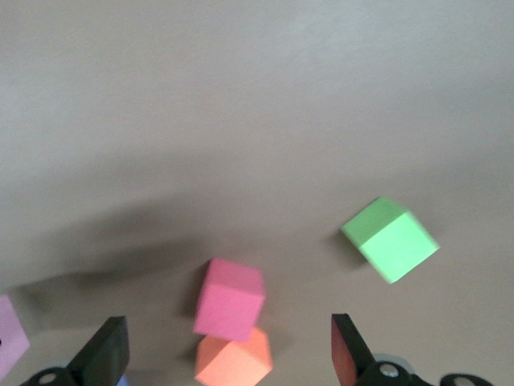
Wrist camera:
Prompt: Which way does the green block at 385,231 travel if it's shoved inward, toward the photo's middle, right or left?
Response: Left

Prompt: If you flipped this picture across its vertical axis, on which side of the green block at 385,231 would the pink block at 232,294 be: left or right?
Response: Right

